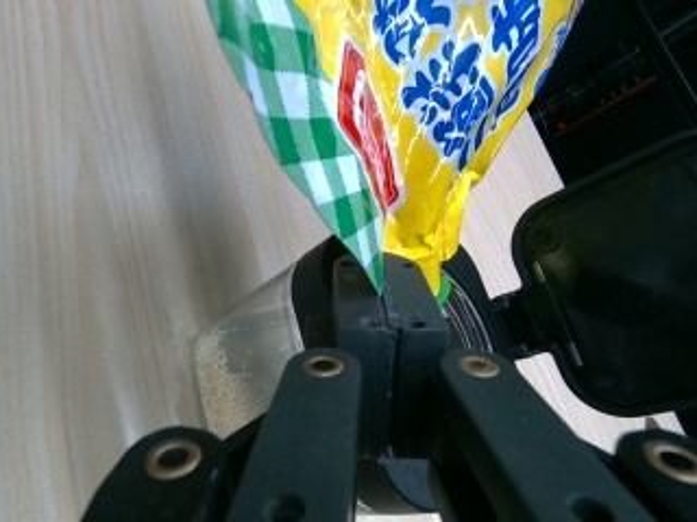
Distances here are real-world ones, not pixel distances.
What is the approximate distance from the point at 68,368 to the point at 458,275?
12.7 centimetres

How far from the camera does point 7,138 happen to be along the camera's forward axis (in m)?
0.158

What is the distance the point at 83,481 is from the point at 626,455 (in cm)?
14.0

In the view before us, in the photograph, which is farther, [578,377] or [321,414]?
[578,377]

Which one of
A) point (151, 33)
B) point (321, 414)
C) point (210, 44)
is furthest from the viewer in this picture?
point (210, 44)

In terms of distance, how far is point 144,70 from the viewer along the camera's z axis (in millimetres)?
212

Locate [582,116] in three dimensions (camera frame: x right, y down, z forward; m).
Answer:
(0.934, -0.580, 1.920)

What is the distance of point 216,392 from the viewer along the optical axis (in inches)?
6.13

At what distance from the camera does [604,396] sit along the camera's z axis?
0.151m

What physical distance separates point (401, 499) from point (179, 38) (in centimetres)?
23.6

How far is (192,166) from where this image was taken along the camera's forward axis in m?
0.207

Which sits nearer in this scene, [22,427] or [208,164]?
[22,427]

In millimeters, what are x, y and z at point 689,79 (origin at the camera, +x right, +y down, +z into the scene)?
(1266, -677, 1798)

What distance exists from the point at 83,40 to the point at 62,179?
73 millimetres

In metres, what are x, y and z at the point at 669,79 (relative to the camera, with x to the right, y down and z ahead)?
(0.685, -0.389, 1.030)

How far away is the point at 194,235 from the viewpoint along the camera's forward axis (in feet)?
0.634

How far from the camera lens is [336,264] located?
0.102 metres

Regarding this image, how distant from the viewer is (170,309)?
6.81 inches

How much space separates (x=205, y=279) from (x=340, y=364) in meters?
0.129

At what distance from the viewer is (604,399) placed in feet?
0.496

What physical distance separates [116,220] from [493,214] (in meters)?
0.303

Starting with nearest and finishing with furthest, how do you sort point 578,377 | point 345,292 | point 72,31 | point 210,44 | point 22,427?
point 345,292, point 22,427, point 578,377, point 72,31, point 210,44

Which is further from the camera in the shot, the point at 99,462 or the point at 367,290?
the point at 99,462
